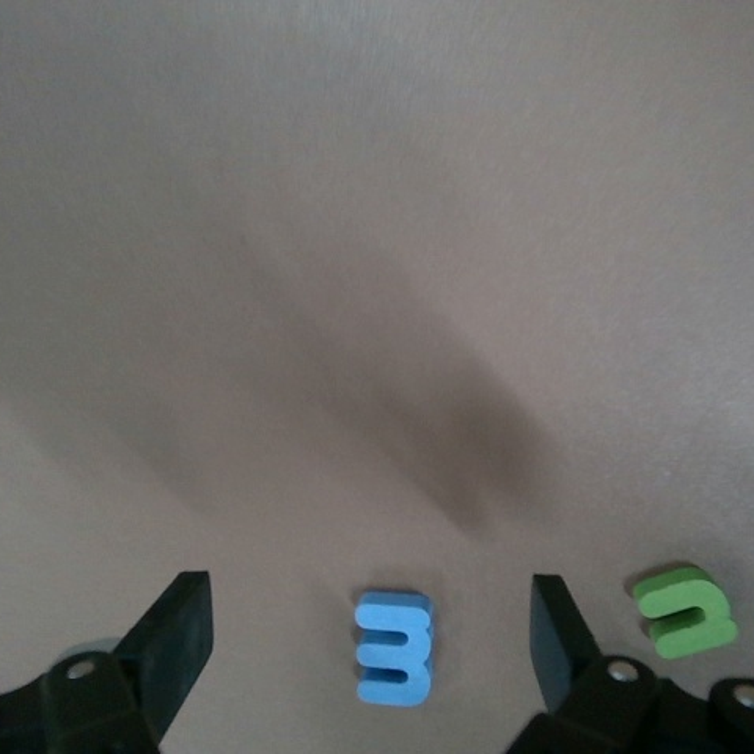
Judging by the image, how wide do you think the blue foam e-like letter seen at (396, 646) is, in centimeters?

2.4

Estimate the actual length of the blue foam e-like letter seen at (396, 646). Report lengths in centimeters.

3.8

